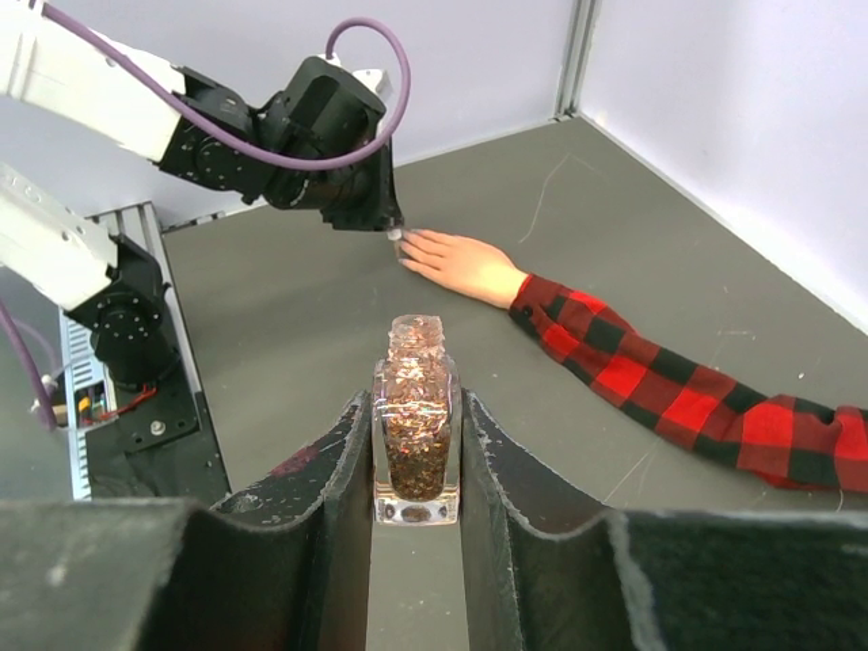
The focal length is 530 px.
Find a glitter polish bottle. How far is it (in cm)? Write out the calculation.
Position in the image: (417, 387)
Opposite edges: (417, 315), (417, 525)
Size in the image = 525 - 315 = 210 px
True size ~ 5.0 cm
Distance = focal length * true size / size in the image = 530 * 5.0 / 210 = 12.6 cm
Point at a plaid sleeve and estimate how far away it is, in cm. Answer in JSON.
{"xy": [794, 441], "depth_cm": 45.6}
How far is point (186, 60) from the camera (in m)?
0.655
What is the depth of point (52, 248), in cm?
41.4
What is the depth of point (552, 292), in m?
0.582
